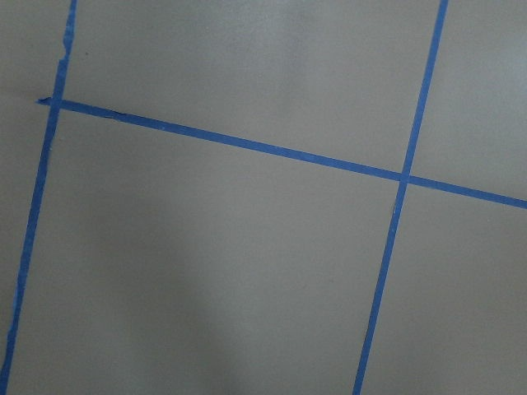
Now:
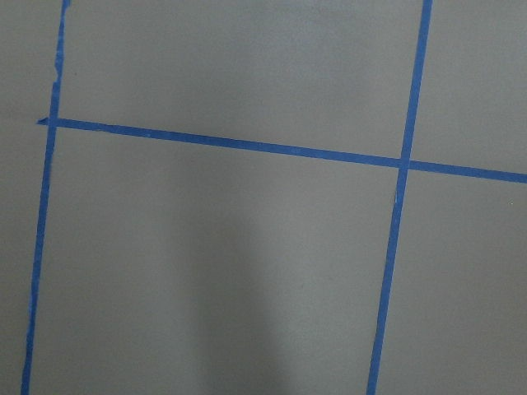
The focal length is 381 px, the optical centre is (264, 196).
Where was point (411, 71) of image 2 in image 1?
[417, 93]
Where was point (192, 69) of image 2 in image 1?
[213, 65]
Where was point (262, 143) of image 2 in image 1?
[277, 147]
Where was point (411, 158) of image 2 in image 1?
[411, 173]
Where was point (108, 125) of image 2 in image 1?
[118, 113]
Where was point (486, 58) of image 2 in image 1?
[480, 89]
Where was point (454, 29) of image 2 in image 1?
[457, 59]
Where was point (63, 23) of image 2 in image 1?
out of view
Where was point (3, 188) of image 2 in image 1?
out of view
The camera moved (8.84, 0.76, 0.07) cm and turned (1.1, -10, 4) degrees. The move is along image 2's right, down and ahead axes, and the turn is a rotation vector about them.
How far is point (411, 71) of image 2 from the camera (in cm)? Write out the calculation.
Match in image 1: (417, 93)
Lens distortion: small
Without the rotation = (417, 93) rotated by (-1.1, 10, -4) degrees = (491, 78)
Parallax in x = 491 − 411 = 80 px
Pixels from centre = 491 − 264 = 227 px
Depth = (focal length × move right − pixels from centre × move ahead) ÷ parallax = (381 × 8.84 − 227 × 0.07) ÷ 80 = (3368.04 − 15.89) ÷ 80 = 3352.15 ÷ 80 = 41.9 cm
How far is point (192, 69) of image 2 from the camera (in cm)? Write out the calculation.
Match in image 1: (213, 65)
Lens distortion: small
Without the rotation = (213, 65) rotated by (-1.1, 10, -4) degrees = (271, 76)
Parallax in x = 271 − 192 = 79 px
Pixels from centre = 271 − 264 = 7 px
Depth = (focal length × move right − pixels from centre × move ahead) ÷ parallax = (381 × 8.84 − 7 × 0.07) ÷ 79 = (3368.04 − 0.49) ÷ 79 = 3367.55 ÷ 79 = 42.6 cm
